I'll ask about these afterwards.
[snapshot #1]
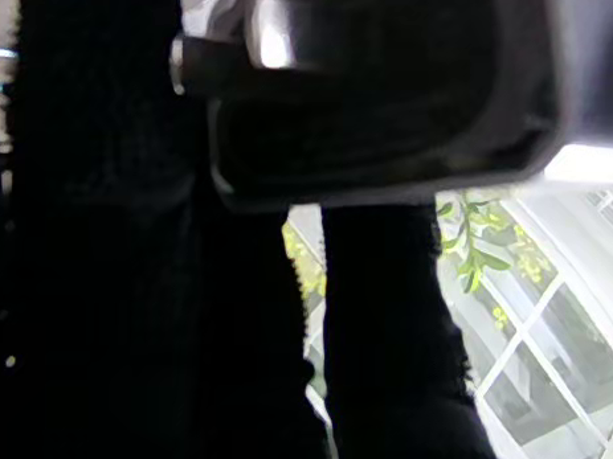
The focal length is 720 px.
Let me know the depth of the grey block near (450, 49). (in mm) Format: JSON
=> {"estimate_mm": 75}
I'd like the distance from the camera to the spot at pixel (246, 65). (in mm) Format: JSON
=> {"estimate_mm": 82}
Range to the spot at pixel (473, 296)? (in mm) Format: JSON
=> {"estimate_mm": 828}
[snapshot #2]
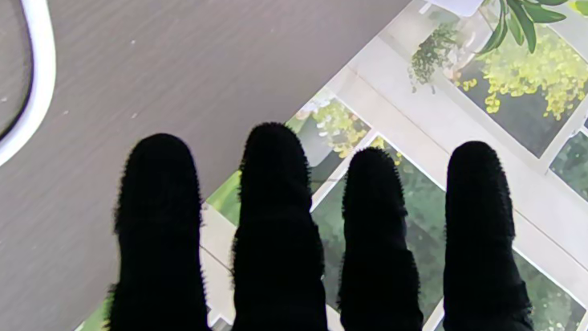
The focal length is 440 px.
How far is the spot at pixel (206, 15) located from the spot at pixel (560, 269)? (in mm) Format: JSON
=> {"estimate_mm": 558}
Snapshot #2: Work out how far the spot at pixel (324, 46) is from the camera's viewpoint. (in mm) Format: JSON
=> {"estimate_mm": 445}
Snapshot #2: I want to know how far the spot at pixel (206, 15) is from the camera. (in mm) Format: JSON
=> {"estimate_mm": 242}
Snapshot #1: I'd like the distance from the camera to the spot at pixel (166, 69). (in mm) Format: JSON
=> {"estimate_mm": 72}
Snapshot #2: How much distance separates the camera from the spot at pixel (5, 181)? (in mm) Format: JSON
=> {"estimate_mm": 215}
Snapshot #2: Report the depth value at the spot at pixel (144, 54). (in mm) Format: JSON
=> {"estimate_mm": 226}
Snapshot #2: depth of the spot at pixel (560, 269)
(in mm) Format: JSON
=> {"estimate_mm": 554}
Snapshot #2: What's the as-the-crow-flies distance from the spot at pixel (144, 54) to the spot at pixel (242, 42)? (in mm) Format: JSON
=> {"estimate_mm": 87}
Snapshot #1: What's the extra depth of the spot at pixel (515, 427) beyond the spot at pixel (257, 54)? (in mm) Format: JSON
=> {"estimate_mm": 725}
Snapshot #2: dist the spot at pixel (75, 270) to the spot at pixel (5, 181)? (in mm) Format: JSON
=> {"estimate_mm": 161}
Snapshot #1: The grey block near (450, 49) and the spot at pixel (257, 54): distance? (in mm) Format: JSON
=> {"estimate_mm": 20}
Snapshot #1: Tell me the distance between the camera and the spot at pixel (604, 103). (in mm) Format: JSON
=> {"estimate_mm": 74}
